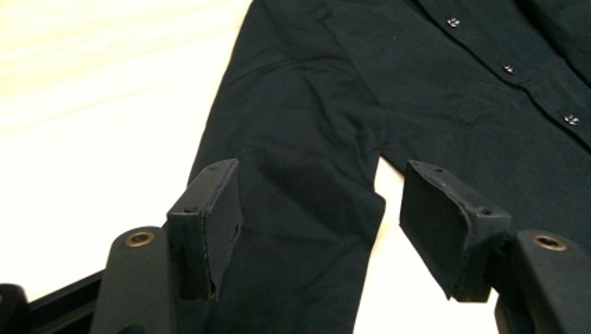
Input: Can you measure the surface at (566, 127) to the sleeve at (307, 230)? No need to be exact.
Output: 23 cm.
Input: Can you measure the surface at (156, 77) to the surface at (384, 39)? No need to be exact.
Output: 19 cm.
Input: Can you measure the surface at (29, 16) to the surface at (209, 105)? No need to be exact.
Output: 15 cm.
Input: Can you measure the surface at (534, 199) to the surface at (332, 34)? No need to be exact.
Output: 20 cm.
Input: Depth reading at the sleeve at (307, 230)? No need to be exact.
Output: 17 cm.
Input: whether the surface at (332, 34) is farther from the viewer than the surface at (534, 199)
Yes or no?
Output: Yes.
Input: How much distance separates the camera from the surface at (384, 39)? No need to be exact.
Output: 27 cm.
